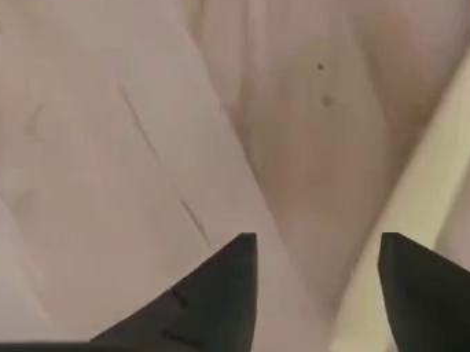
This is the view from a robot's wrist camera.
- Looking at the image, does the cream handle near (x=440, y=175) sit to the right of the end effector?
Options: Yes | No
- Yes
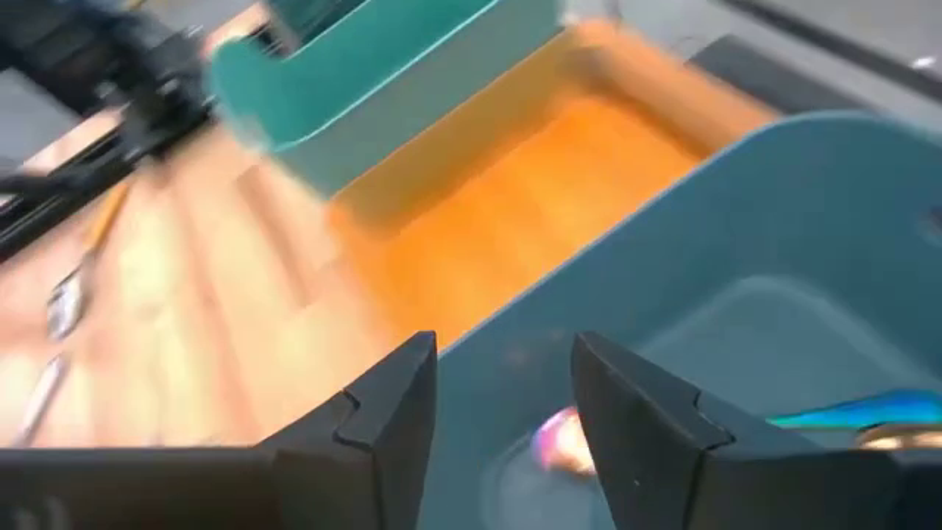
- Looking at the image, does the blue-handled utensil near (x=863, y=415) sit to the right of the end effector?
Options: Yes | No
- Yes
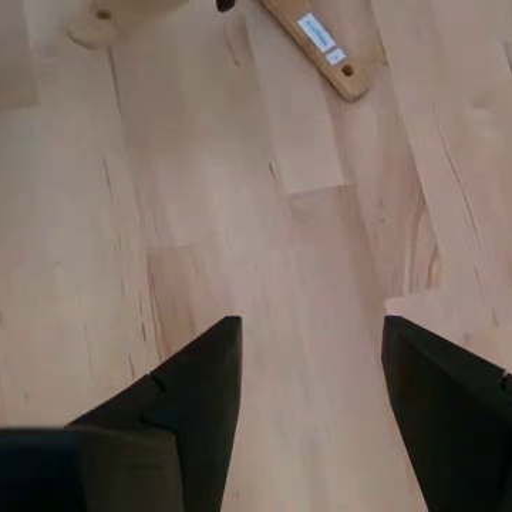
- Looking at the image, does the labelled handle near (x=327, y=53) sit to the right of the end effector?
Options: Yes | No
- Yes
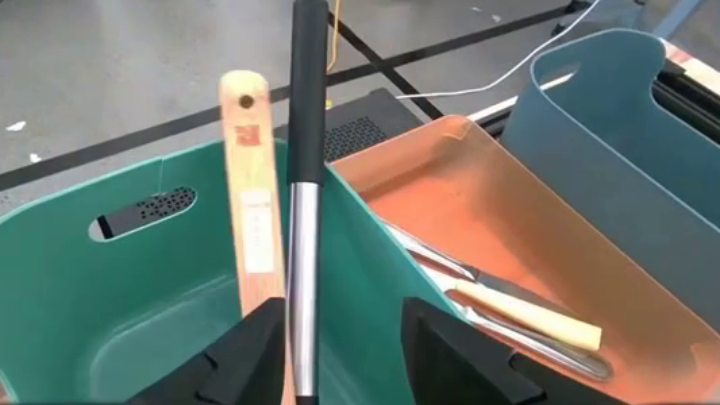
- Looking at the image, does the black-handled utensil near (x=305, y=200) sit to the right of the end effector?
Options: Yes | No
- No
